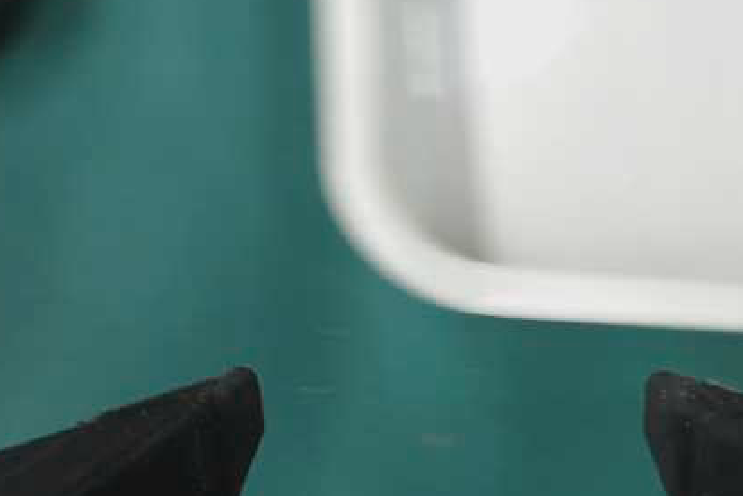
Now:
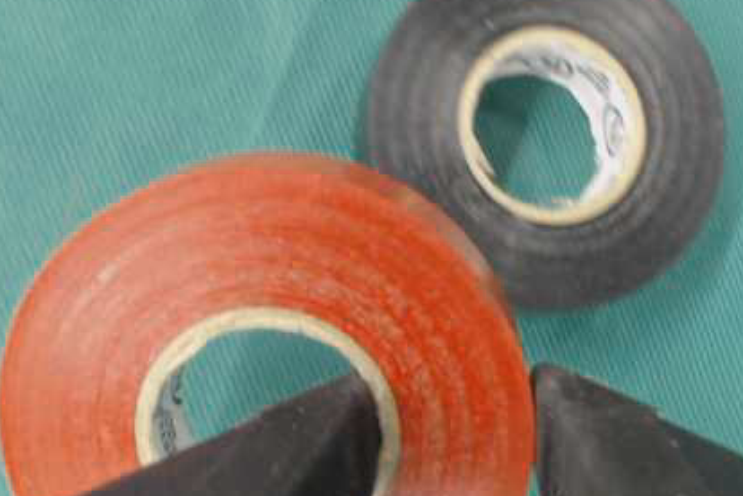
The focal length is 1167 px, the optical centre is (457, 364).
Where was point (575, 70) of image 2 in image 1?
out of view
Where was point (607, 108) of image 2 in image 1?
out of view
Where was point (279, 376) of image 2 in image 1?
out of view
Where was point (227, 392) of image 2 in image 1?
out of view
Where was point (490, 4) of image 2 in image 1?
out of view
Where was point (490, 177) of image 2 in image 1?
out of view
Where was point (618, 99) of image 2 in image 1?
out of view
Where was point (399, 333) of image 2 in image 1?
out of view
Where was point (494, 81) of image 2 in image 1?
out of view
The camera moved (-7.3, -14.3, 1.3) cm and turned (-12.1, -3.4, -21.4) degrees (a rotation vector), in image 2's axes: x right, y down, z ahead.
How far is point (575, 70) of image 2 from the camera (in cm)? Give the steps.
In image 1: out of view, so can't triangulate
Depth: about 23.0 cm
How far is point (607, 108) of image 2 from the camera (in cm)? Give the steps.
In image 1: out of view, so can't triangulate
Depth: about 23.1 cm
